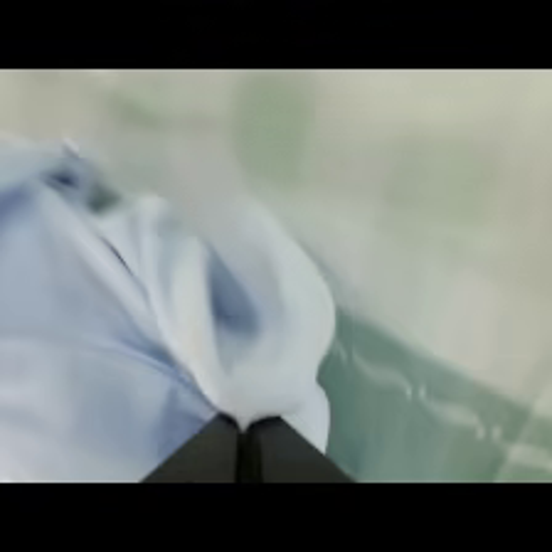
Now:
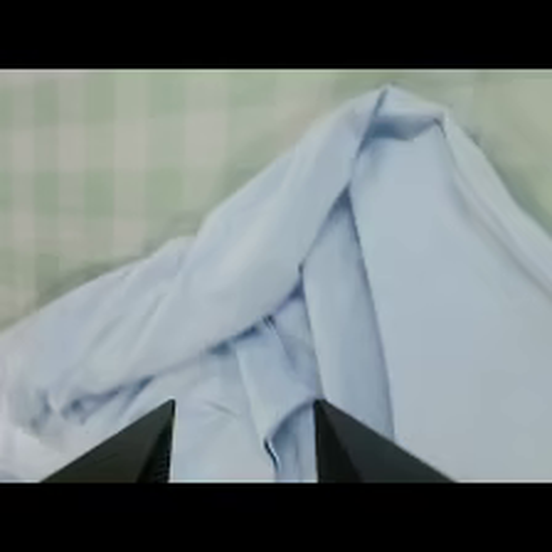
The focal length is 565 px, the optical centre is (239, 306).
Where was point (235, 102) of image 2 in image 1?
out of view
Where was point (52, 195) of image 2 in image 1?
out of view
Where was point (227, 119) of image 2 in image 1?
out of view
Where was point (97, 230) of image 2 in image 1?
out of view
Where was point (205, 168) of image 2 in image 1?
out of view
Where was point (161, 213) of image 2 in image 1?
out of view
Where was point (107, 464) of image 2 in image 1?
on the gripper
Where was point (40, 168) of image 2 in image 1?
out of view
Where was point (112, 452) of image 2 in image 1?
on the gripper
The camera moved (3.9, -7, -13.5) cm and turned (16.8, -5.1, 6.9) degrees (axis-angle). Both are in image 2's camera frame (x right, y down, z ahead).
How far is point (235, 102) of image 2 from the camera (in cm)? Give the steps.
In image 1: out of view, so can't triangulate
Estimated depth ~ 37.2 cm
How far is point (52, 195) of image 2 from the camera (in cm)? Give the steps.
In image 1: out of view, so can't triangulate
Estimated depth ~ 51.7 cm
